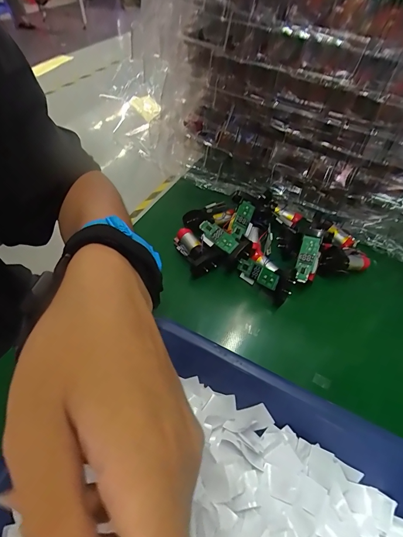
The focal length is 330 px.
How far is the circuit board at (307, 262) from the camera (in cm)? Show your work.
Edges: (313, 236), (302, 283)
Physical span ≈ 4.3 cm
Span in the image = √((313 − 302)² + (283 − 236)²) = 48 px
Distance from the camera = focal length × physical span / span in the image = 330 × 4.3 / 48 = 29.6 cm
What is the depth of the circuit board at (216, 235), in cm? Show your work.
Edges: (200, 226), (235, 248)
Physical span ≈ 4.0 cm
Span in the image = √((235 − 200)² + (248 − 226)²) = 41 px
Distance from the camera = focal length × physical span / span in the image = 330 × 4.0 / 41 = 32.2 cm
